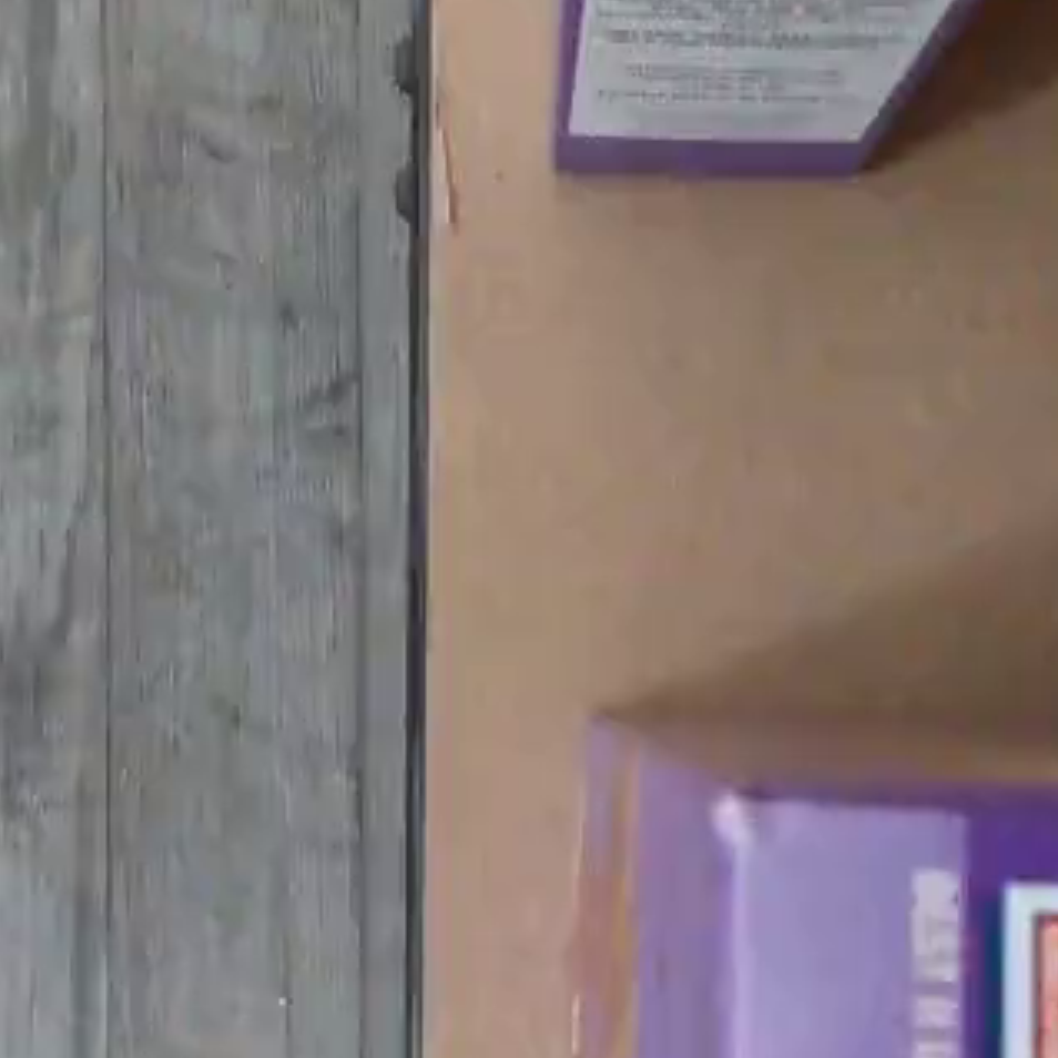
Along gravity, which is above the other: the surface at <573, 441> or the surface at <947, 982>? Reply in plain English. Of the surface at <573, 441> and the surface at <947, 982>, the surface at <947, 982> is higher.
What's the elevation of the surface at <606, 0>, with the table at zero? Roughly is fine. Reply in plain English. Measured up from the table, the surface at <606, 0> is at 0.08 m.
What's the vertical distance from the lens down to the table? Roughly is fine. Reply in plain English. The lens's height over the table is 0.31 m.
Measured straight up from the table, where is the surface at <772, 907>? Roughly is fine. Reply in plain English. Measured up from the table, the surface at <772, 907> is at 0.20 m.
